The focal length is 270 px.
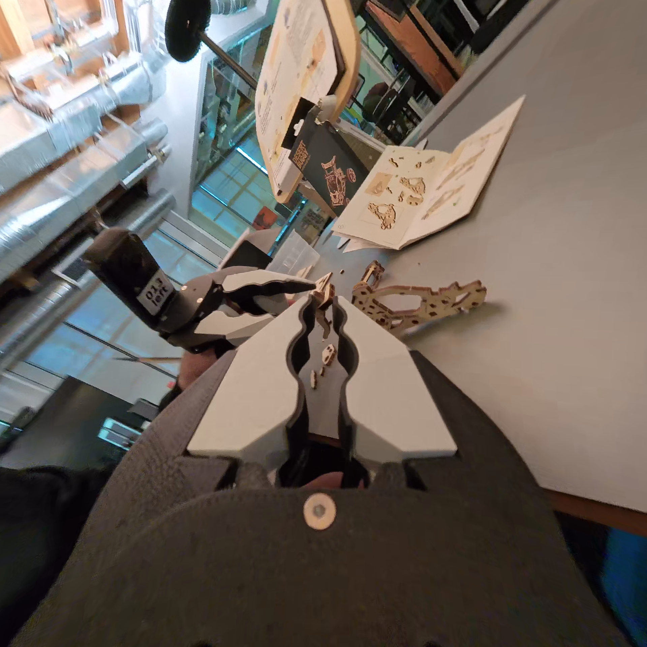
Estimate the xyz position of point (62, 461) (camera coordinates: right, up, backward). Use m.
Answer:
(-2.676, -1.412, -2.783)

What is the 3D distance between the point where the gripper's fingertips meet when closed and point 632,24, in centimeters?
29.2

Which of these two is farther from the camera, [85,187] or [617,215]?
[85,187]

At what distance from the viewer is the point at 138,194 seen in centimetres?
472.7

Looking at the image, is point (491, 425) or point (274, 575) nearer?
point (274, 575)

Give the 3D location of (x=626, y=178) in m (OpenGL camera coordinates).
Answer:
(0.142, 0.068, -0.127)

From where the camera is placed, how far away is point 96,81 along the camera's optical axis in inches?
95.31

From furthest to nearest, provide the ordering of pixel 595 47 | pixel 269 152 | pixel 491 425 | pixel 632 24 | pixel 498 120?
1. pixel 269 152
2. pixel 498 120
3. pixel 595 47
4. pixel 632 24
5. pixel 491 425

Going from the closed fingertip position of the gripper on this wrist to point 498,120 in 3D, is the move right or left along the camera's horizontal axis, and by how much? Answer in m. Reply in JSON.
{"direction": "right", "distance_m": 0.179}

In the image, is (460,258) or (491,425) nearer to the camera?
(491,425)

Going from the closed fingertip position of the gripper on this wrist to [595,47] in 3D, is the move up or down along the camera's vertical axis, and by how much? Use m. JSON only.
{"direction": "up", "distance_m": 0.202}

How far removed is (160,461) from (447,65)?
9.506 ft

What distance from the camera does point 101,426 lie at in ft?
9.82

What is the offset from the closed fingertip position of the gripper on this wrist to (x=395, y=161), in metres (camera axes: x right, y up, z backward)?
(0.095, 0.200, -0.208)

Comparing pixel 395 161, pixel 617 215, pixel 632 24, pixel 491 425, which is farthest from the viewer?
pixel 395 161

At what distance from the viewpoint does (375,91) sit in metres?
2.37

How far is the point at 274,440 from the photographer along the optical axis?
67mm

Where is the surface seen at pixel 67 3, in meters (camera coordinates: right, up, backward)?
(-2.335, 2.916, -2.474)

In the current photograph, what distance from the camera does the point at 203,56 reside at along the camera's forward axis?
2.81 meters

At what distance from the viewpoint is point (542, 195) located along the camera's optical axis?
168 mm

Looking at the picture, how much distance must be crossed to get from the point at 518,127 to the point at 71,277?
5038 mm

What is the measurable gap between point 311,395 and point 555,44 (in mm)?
436

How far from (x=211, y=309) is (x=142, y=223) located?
5272 millimetres

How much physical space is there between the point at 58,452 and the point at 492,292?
408.7 centimetres

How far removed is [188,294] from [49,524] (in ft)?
0.81

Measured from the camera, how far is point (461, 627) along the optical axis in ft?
0.12

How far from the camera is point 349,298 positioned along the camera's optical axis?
1.187 feet
